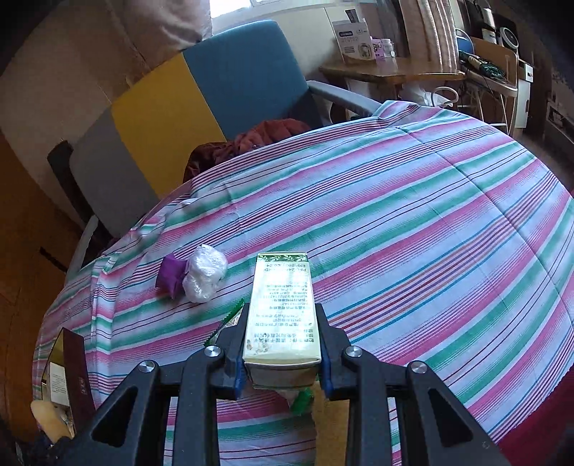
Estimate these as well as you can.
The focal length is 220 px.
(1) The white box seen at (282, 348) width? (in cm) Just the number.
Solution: 3.0
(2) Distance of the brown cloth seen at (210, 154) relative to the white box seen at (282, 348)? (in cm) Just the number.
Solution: 56.1
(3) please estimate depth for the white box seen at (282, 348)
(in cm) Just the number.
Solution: 8.2
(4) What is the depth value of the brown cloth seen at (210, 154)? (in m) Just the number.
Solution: 0.522
